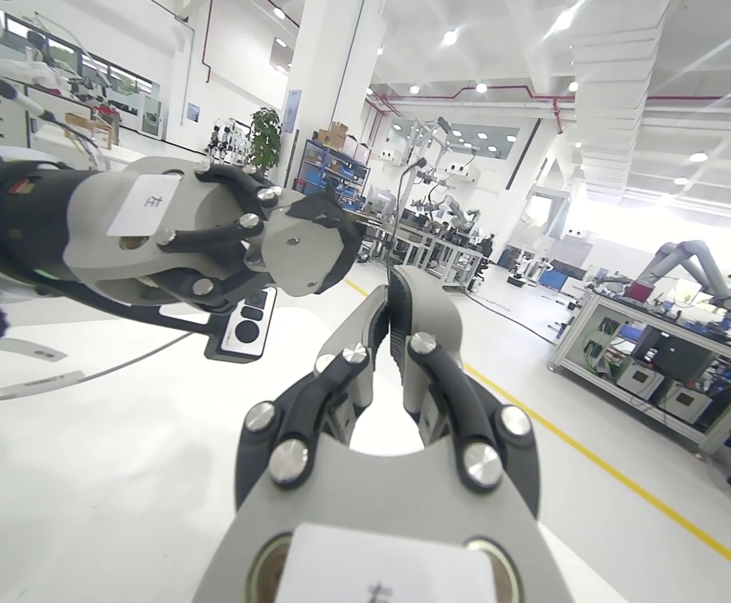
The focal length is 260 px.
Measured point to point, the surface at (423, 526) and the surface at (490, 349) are 2.96 m apart.
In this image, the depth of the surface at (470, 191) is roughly 6.52 m.
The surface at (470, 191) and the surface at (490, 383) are 5.62 m apart.
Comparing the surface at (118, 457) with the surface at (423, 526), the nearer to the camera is the surface at (423, 526).
